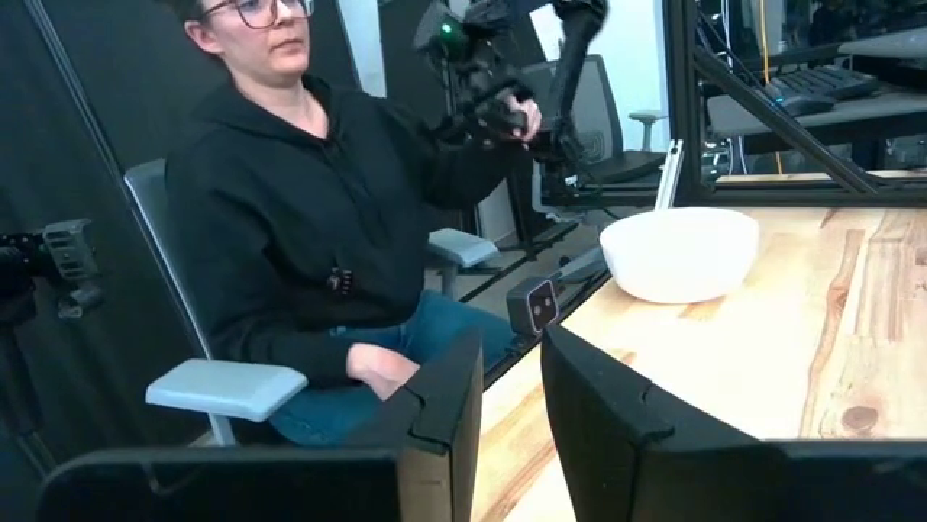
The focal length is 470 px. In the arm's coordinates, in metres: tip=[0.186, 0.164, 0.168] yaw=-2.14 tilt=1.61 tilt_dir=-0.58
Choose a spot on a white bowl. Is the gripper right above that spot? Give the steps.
White bowl: at (710, 253)
Going straight down, the gripper lands: below the picture
Offset right in the picture ≈ 0.194 m
Offset up in the picture ≈ 0.325 m
Picture right, in the arm's axes = (cos(yaw), sin(yaw)) = (cos(-2.14), sin(-2.14)) = (-0.539, -0.842)
Picture up, in the arm's axes = (-sin(yaw), cos(yaw)) = (0.842, -0.539)
Move = offset right × picture right + offset up × picture up = 0.194 × (-0.539, -0.842) + 0.325 × (0.842, -0.539) = (0.169, -0.339) m
Goal = tip + move = (0.186, 0.164) + (0.169, -0.339) = (0.355, -0.175) m
Distance to move = √(0.169² + (-0.339)²) = 0.379 m
Lined up (within 0.02 m)? 0.379 ≥ 0.02, so no
